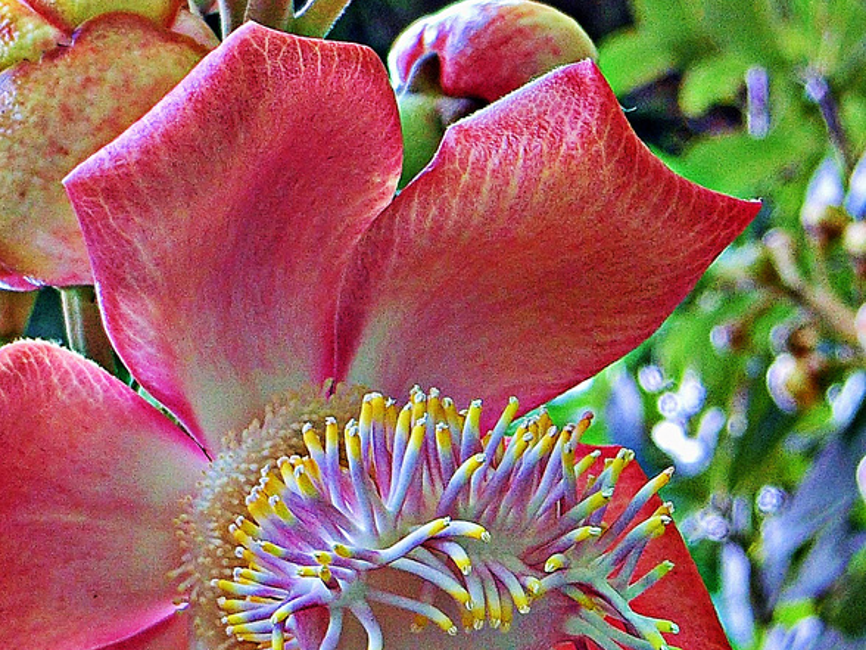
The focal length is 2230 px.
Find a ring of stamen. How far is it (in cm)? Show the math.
Location: (445, 541)
Opposite edges: (229, 532), (667, 565)
Size in the image = sqrt((667 - 229)^2 + (565 - 532)^2) = 439 px
Real size ≈ 4.6 cm
Distance = focal length * real size / size in the image = 2230 * 4.6 / 439 = 23.4 cm
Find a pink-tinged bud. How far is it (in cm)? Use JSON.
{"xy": [24, 102], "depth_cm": 22.3}
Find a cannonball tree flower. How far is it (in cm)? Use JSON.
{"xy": [323, 597], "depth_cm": 22.6}
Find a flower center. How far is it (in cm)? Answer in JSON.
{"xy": [399, 585], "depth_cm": 22.9}
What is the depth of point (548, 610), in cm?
23.1
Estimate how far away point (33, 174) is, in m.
0.22
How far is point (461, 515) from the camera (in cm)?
23.0
